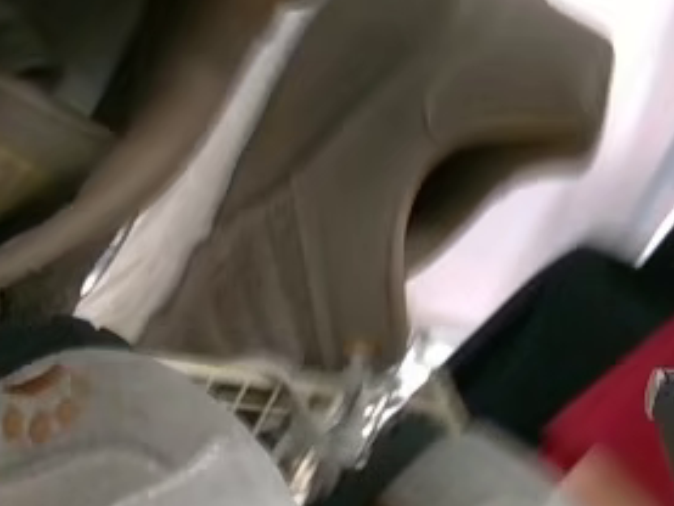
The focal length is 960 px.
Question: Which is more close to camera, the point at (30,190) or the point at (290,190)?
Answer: The point at (30,190).

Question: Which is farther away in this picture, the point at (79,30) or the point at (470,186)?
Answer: The point at (470,186).

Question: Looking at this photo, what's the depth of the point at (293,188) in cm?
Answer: Roughly 22.2 centimetres.

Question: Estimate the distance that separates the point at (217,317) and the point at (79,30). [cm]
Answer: Roughly 9.0 centimetres.

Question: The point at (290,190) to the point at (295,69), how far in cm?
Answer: Roughly 3.1 centimetres.

